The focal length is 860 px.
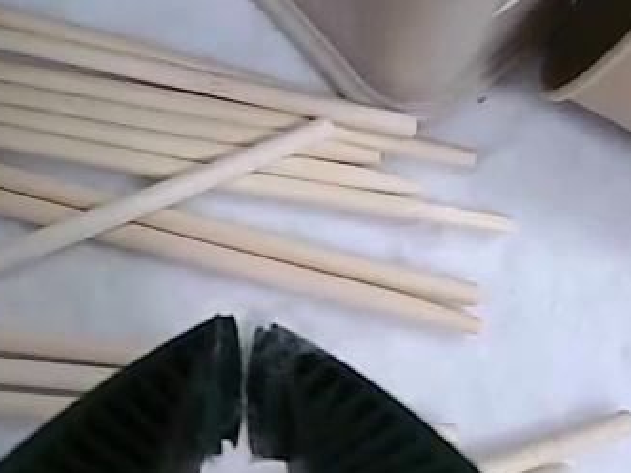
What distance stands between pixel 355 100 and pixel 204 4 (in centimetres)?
4.6

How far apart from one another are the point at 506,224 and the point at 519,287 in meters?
0.01

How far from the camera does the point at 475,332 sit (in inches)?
7.77

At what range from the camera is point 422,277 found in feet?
0.65

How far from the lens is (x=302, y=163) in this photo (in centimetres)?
20.3

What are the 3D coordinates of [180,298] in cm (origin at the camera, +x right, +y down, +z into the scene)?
(-3.0, 1.4, 19.2)

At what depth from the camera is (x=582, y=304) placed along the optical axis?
205mm

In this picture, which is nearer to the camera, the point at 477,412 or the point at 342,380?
the point at 342,380

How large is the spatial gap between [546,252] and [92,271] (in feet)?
0.35

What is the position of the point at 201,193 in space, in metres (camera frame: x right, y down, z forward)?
(-0.026, -0.010, 0.198)

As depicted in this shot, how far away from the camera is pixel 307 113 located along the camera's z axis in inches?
8.06

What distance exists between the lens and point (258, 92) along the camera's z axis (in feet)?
0.67

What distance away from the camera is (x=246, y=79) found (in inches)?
8.16

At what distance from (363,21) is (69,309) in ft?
0.30

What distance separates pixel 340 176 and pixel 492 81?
0.05 m

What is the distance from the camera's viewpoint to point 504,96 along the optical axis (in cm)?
22.1

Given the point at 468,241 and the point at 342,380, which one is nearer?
the point at 342,380

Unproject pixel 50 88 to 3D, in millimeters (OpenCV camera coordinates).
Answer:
(-62, -35, 200)

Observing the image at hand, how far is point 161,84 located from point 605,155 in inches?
4.42

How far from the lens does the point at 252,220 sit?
0.658ft

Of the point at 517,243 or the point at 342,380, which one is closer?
the point at 342,380
